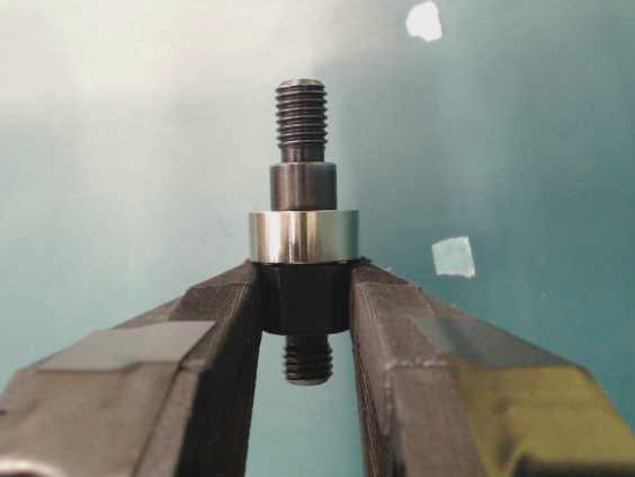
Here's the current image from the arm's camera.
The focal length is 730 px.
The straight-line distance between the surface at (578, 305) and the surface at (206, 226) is 11.7 centimeters.
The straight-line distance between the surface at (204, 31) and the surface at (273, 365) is 12.8 centimeters.
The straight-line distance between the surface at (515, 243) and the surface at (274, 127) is 8.8 centimeters.
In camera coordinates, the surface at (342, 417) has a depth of 20.7 centimeters.
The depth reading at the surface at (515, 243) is 22.1 centimeters.
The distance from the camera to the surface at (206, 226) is 23.7 centimeters.
